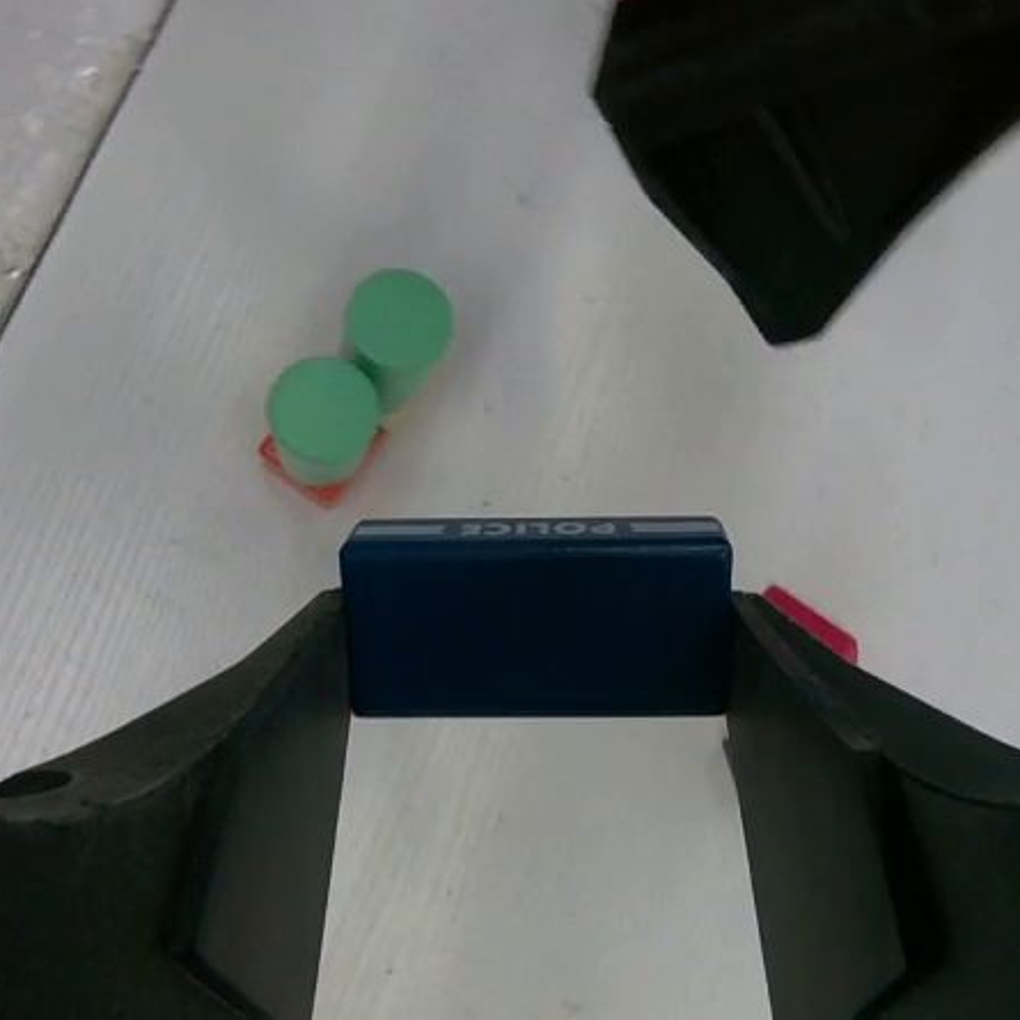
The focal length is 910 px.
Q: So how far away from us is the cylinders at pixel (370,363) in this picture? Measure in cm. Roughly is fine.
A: 25
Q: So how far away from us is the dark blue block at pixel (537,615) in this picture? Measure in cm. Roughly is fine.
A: 13
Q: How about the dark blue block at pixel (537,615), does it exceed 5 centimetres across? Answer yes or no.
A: No.
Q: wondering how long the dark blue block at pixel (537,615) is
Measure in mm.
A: 58
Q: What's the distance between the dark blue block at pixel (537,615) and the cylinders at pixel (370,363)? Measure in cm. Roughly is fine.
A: 13
